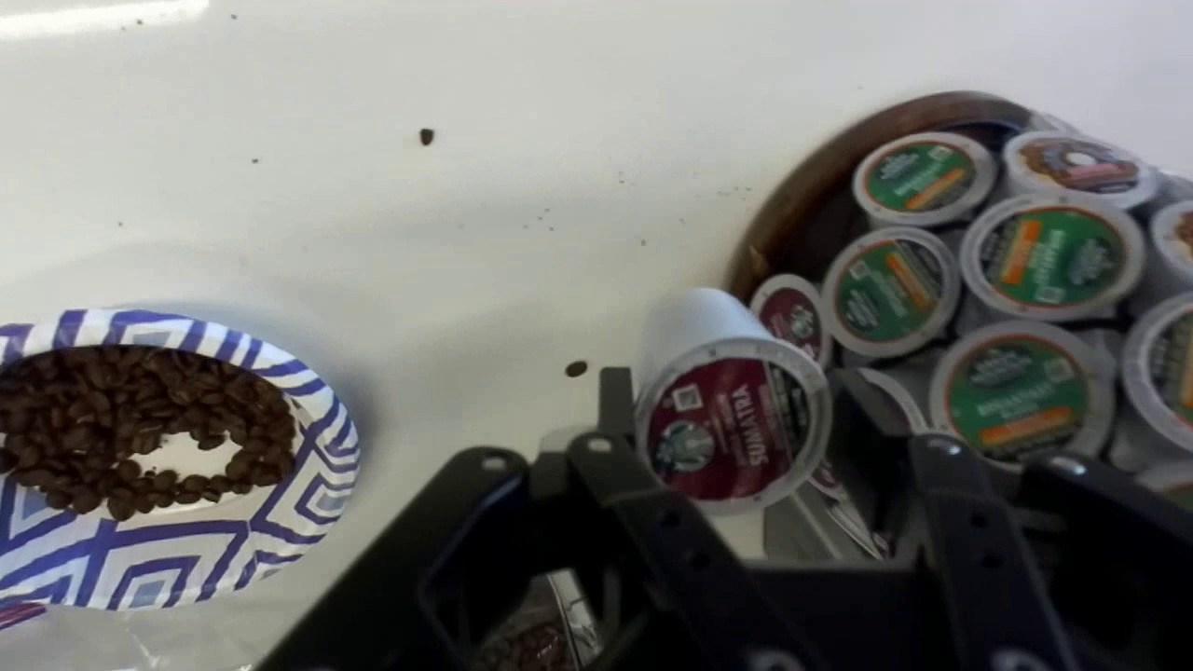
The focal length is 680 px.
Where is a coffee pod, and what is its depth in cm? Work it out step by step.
Position in the image: (734, 399)
Edges: (642, 346), (809, 475)
Span in pixels = √((809 − 642)² + (475 − 346)²) = 211 px
Real span ≈ 5.1 cm
Distance from the camera = focal length × real span / span in pixels = 680 × 5.1 / 211 = 16.4 cm
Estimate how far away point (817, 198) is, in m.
0.296
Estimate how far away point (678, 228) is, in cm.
30.8
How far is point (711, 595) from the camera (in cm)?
8.0
